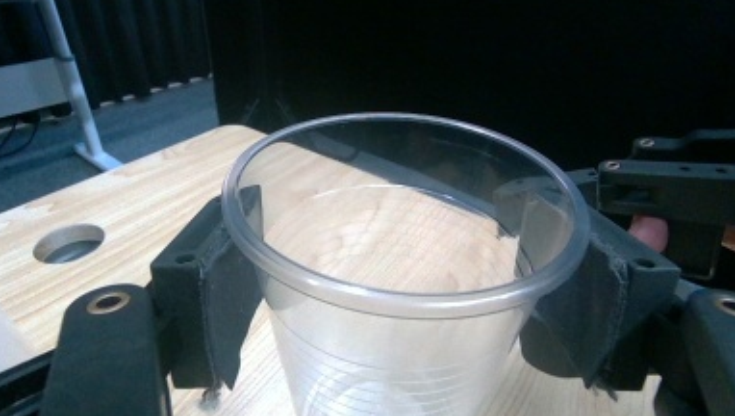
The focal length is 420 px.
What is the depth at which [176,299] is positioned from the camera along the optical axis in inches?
2.68

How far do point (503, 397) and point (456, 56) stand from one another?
84.9cm

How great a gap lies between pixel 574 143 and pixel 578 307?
904 millimetres

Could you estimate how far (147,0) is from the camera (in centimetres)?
189.7

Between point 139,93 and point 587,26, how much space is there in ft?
6.674

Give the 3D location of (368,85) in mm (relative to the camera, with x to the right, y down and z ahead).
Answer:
(2, -335, 1141)

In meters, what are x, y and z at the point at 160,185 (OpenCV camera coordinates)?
(-0.205, -0.022, 0.403)

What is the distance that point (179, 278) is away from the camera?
0.066m

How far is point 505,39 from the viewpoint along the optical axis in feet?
2.874

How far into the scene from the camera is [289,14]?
47.21 inches

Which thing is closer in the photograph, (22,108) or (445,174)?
(445,174)

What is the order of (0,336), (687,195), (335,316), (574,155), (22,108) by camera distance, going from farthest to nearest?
1. (22,108)
2. (574,155)
3. (687,195)
4. (0,336)
5. (335,316)

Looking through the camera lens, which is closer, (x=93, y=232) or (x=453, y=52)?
(x=93, y=232)

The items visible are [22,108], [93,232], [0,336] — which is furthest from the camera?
[22,108]

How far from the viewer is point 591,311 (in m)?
0.073

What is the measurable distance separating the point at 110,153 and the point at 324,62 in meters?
0.998

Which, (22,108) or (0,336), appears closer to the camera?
(0,336)

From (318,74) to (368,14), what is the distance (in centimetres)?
26.0

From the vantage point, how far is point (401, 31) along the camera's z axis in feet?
3.318

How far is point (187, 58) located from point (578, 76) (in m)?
2.057

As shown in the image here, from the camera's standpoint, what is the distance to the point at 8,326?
0.092 meters

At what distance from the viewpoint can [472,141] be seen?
0.109 meters

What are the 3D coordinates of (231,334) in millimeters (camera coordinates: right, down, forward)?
(-26, 24, 78)
